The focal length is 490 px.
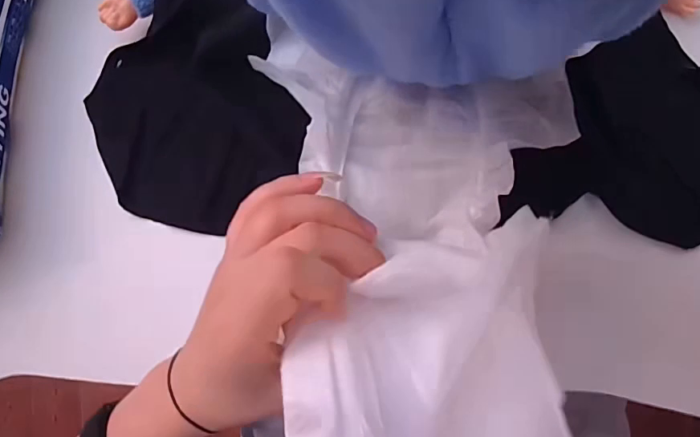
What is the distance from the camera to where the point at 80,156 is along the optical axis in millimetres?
340

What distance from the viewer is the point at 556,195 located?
0.283 meters

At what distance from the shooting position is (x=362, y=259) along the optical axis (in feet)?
0.680

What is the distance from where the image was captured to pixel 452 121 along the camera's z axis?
0.967 feet

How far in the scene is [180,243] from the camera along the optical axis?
1.044 feet

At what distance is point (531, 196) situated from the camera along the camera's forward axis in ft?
0.920

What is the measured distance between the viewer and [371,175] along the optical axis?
0.915ft

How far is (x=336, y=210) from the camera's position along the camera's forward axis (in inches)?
8.48

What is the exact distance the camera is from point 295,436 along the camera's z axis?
166 millimetres

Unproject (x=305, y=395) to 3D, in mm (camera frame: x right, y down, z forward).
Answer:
(-17, 67, 179)
